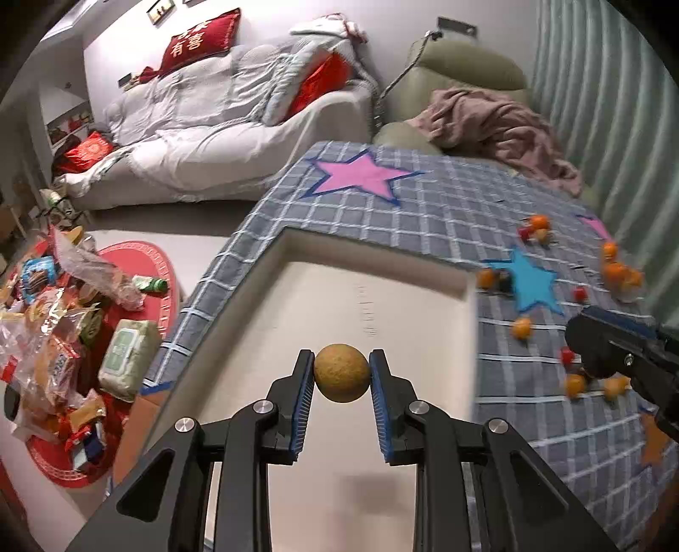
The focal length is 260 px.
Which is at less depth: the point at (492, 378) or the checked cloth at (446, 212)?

The point at (492, 378)

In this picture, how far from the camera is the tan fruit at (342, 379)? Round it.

Roughly 10 centimetres

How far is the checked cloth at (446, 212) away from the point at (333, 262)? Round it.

Roughly 20 centimetres

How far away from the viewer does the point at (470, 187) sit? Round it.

Roughly 43 centimetres

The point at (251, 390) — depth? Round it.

Roughly 19 centimetres

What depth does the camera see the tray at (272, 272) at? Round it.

Roughly 26 centimetres

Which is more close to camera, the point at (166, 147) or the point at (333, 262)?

The point at (333, 262)

